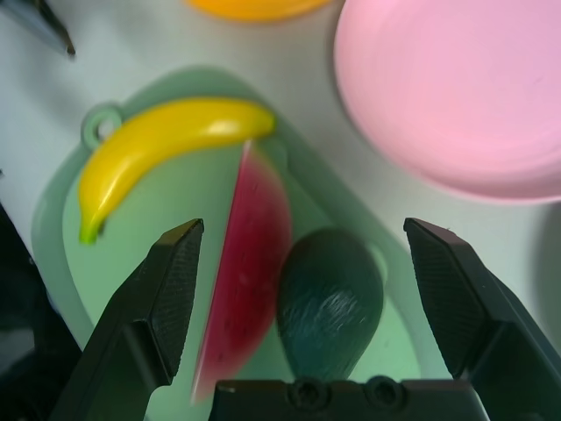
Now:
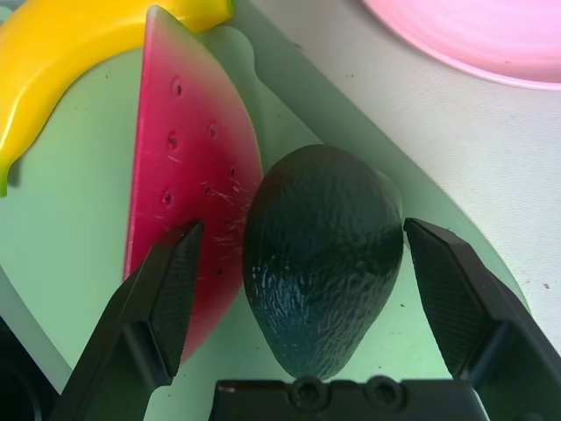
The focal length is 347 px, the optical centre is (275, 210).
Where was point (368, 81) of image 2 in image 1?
[367, 182]
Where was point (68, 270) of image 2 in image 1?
hidden
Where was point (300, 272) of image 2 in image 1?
[317, 312]
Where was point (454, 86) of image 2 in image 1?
[426, 190]
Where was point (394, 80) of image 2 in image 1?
[386, 183]
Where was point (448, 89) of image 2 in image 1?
[422, 192]
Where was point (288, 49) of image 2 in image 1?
[312, 155]
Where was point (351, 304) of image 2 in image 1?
[349, 336]
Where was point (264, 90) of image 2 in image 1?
[294, 182]
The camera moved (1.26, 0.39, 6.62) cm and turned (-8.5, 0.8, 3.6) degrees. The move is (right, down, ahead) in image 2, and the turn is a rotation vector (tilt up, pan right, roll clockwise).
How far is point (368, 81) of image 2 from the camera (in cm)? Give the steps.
Match in image 1: (367, 182)
Lens distortion: small
Corrected for the turn = (367, 182) rotated by (8.5, -0.8, -3.6) degrees = (360, 124)
Shift in y = 124 - 81 = 43 px
Pixels from centre = 124 - 210 = -86 px
Depth = (focal length · move down - pixels from centre · move ahead) / shift = (347 · 0.39 - (-86) · 6.62) / 43 = (135.33 - (-569.32)) / 43 = 704.65 / 43 = 16.4 cm
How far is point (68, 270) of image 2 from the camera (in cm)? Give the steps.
Match in image 1: hidden, so can't triangulate
Depth ≈ 19.8 cm
